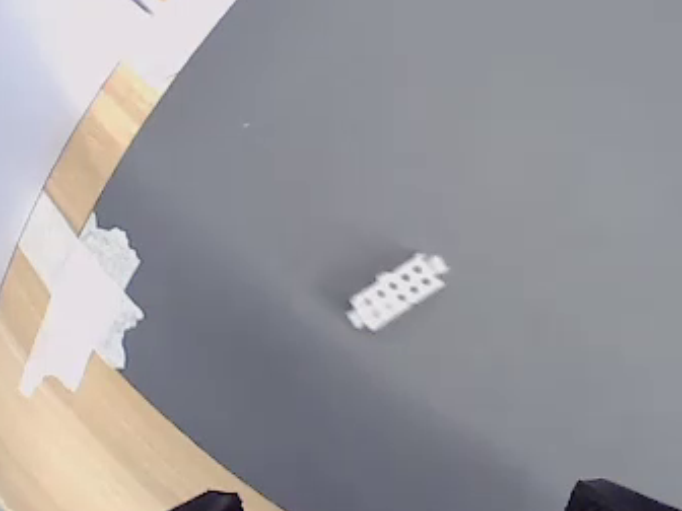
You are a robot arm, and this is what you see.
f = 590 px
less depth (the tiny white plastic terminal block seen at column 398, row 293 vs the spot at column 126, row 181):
tiny white plastic terminal block seen at column 398, row 293
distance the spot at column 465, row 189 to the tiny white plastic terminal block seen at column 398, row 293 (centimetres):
4.3
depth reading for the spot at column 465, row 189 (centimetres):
17.7
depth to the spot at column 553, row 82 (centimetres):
17.3
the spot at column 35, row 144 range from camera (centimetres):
18.2
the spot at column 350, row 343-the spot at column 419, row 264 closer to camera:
spot at column 419, row 264
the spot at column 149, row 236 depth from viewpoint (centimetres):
19.4
